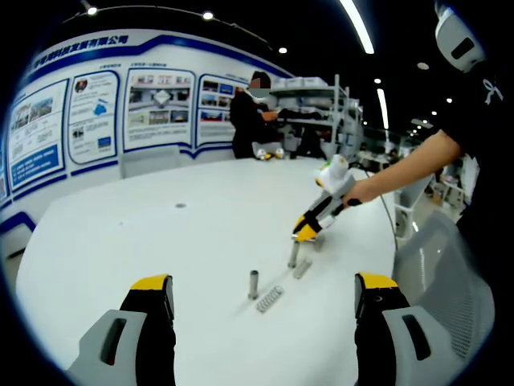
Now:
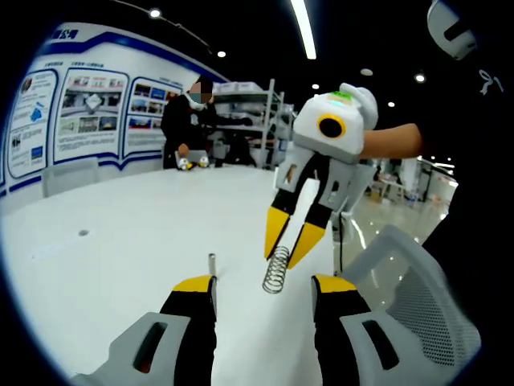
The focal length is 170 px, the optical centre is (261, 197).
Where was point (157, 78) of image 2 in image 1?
[223, 74]
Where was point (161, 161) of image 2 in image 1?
[232, 151]
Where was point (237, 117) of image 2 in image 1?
[306, 111]
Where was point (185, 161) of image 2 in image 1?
[262, 151]
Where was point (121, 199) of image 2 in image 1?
[211, 181]
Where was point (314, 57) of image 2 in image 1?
[372, 52]
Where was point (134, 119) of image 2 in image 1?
[205, 112]
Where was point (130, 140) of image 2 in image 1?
[203, 131]
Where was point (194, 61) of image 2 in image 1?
[256, 57]
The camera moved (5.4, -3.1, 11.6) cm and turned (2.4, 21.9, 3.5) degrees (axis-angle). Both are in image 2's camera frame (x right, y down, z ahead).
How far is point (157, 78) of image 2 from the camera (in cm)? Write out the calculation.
Same point in image 1: (223, 74)
Lens distortion: too large to triangulate
Depth ≈ 164.2 cm
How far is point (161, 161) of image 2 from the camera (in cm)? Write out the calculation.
Same point in image 1: (232, 151)
Lens distortion: too large to triangulate
Depth ≈ 227.3 cm
